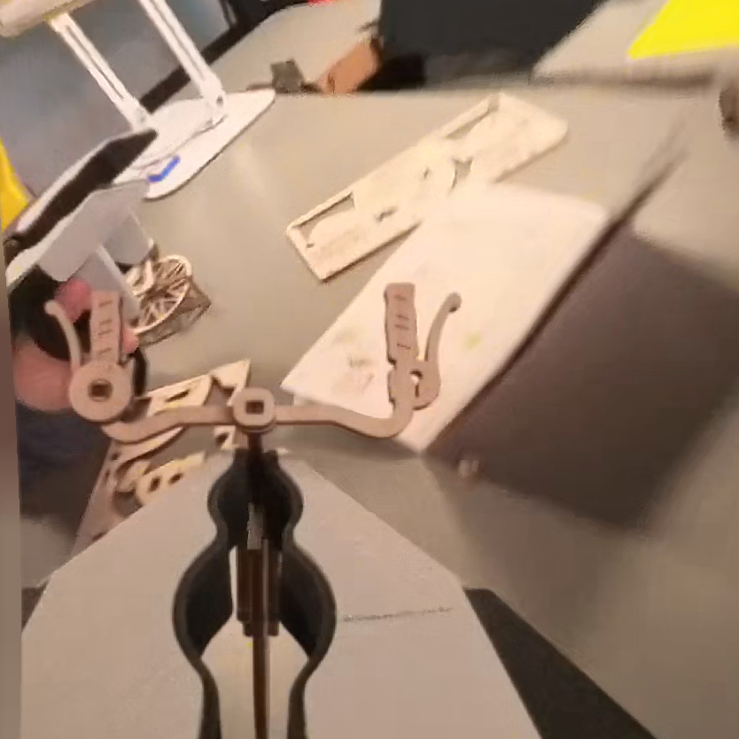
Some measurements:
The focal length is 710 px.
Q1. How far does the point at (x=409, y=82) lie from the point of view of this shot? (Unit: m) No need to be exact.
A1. 0.78 meters

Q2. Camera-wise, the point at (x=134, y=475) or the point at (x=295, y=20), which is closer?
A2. the point at (x=134, y=475)

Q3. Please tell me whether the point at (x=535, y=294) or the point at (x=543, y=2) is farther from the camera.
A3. the point at (x=543, y=2)

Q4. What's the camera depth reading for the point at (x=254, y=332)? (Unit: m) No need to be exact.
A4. 0.46 meters

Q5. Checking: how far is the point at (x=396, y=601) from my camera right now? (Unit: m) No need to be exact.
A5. 0.09 meters

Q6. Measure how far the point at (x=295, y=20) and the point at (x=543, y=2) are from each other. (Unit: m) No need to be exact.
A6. 0.38 meters

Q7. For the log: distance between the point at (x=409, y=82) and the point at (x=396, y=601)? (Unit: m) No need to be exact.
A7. 0.74 meters

